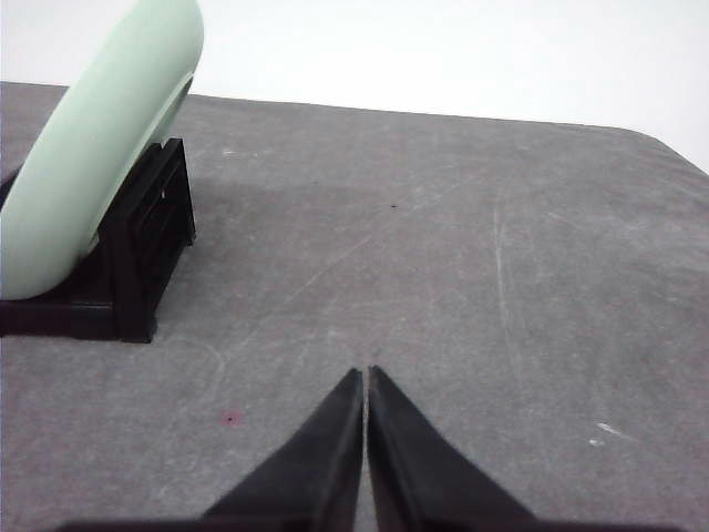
1. Is the spot at (329,181) or the spot at (620,440) the nearer one?
The spot at (620,440) sits closer.
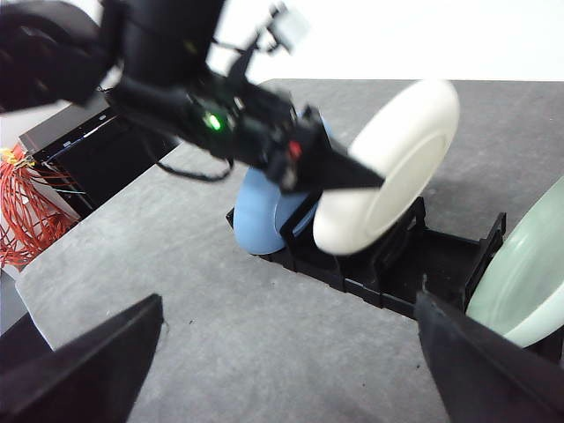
2. Is the spot at (214,398) or the spot at (316,134) the nearer one?
The spot at (316,134) sits closer.
